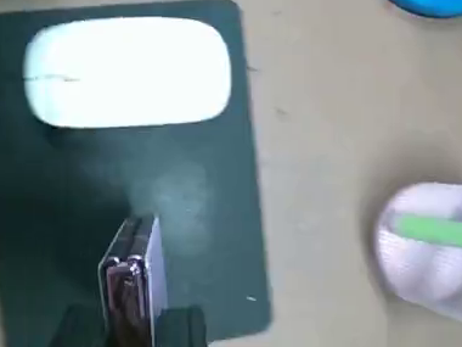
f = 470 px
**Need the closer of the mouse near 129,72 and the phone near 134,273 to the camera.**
phone

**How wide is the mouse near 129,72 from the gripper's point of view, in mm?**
57

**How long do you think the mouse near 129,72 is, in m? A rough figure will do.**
0.11

